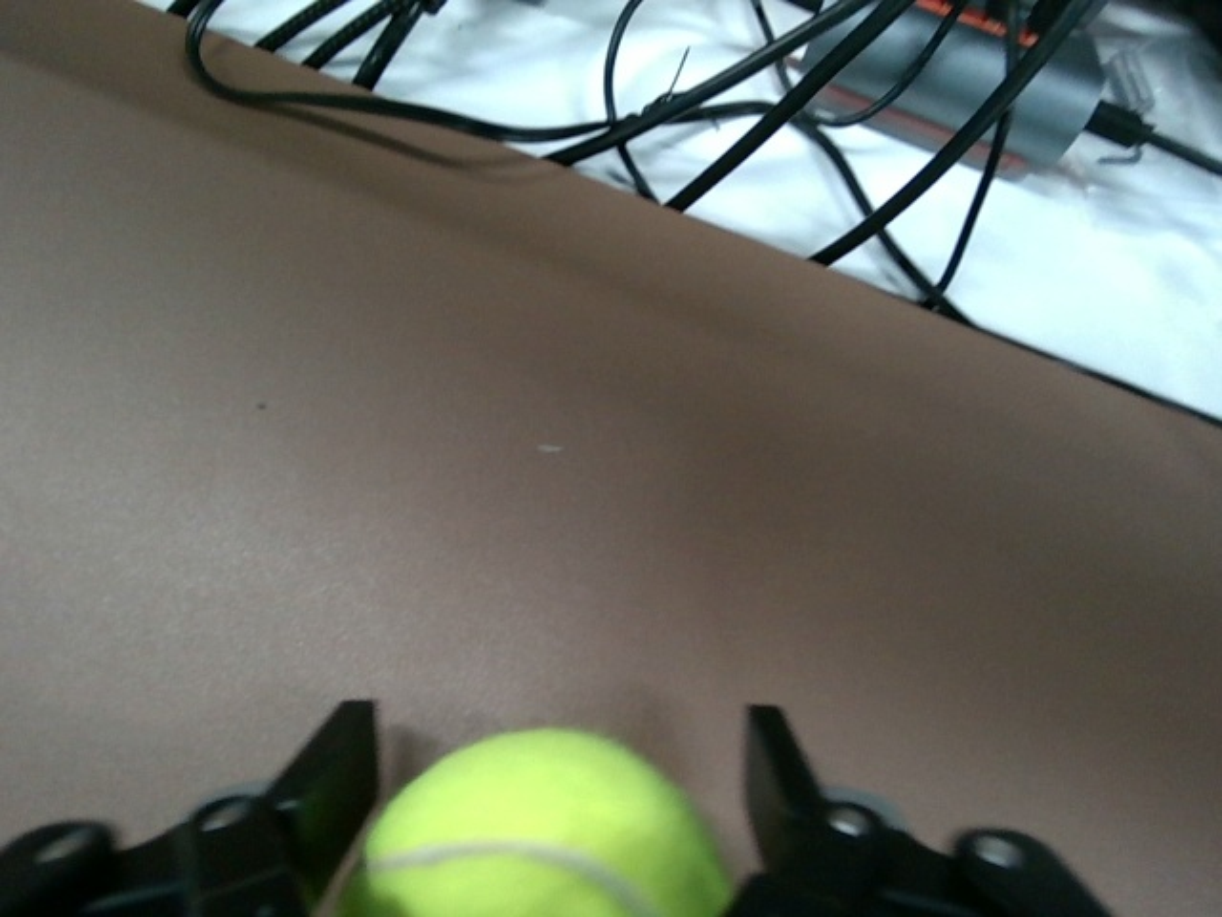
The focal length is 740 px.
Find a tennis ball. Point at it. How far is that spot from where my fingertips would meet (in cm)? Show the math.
Where the fingertips would meet: pixel (567, 730), depth ≈ 16.4 cm
Tennis ball: pixel (541, 822), depth ≈ 11.7 cm
Ahead = object depth − fingertip depth = 11.7 − 16.4 = -4.7 cm
Right of the fingertips ≈ -0.1 cm
Down from the fingertips ≈ -0.3 cm
Distance = √(ahead² + right² + down²) = √((-4.7)² + (-0.1)² + (-0.3)²) = 4.7 cm
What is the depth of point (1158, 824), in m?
0.167
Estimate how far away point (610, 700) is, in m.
0.166
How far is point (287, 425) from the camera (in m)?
0.185
